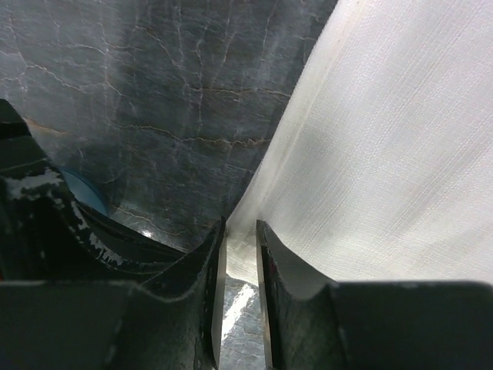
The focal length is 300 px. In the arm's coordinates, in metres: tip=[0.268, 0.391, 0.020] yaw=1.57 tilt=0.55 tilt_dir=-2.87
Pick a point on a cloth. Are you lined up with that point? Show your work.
Cloth: at (372, 183)
Spot straight below the gripper: (242, 222)
Gap right in the picture ≈ 0.059 m
Gap up in the picture ≈ 0.025 m
Picture right, in the arm's axes = (cos(yaw), sin(yaw)) = (cos(1.57), sin(1.57)) = (0.001, 1.000)
Picture up, in the arm's axes = (-sin(yaw), cos(yaw)) = (-1.000, 0.001)
Move = gap right × picture right + gap up × picture up = 0.059 × (0.001, 1.000) + 0.025 × (-1.000, 0.001) = (-0.025, 0.059) m
New position = tip + move = (0.268, 0.391) + (-0.025, 0.059) = (0.243, 0.450) m
Length of the move = √((-0.025)² + 0.059²) = 0.064 m
Lined up (within 0.02 m)? 0.064 ≥ 0.02, so no
